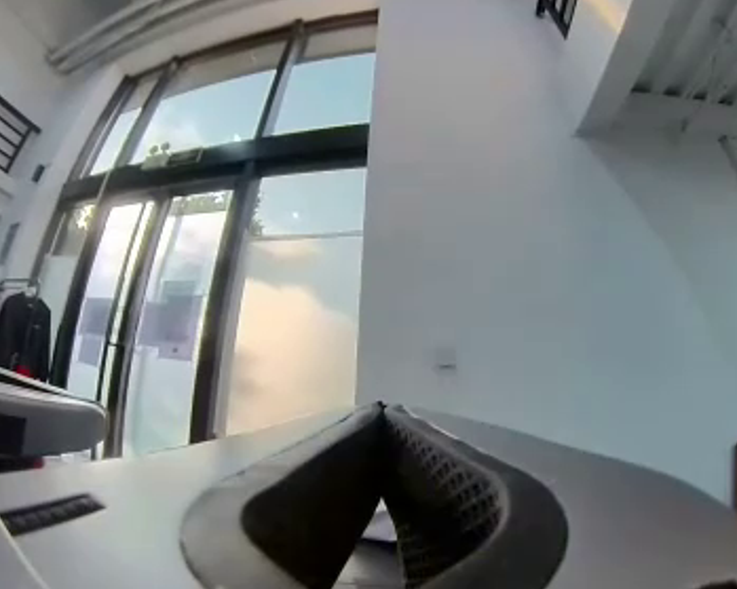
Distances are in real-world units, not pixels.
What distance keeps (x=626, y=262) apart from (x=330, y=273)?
1.544m

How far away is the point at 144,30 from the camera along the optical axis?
8.773 feet

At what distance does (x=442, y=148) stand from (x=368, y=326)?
992 millimetres

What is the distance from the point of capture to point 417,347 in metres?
1.315

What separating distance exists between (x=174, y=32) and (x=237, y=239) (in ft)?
9.886

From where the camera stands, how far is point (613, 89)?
42.81 inches

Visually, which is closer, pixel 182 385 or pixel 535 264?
pixel 535 264

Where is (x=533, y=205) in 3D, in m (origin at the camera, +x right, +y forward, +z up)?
(0.784, 1.357, 0.409)

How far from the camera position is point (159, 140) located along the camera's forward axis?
251.4cm

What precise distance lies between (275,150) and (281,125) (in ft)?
1.200

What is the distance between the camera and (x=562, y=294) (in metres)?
1.236

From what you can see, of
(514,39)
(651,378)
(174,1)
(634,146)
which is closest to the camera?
(651,378)

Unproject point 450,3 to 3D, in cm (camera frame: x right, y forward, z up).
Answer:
(65.0, 189.3, 234.4)

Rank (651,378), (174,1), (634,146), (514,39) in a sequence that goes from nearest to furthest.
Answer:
1. (651,378)
2. (634,146)
3. (514,39)
4. (174,1)

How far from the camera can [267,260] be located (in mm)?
1953

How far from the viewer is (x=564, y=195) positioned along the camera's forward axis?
4.388 feet

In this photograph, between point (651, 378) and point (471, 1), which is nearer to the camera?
point (651, 378)

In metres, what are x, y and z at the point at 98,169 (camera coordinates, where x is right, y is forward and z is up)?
(-2.910, 2.670, 1.224)

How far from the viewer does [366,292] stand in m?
1.419

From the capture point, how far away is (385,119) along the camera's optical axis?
1.657 meters

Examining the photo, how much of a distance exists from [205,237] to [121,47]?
347.1 cm

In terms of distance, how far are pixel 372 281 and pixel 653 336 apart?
1.286 meters
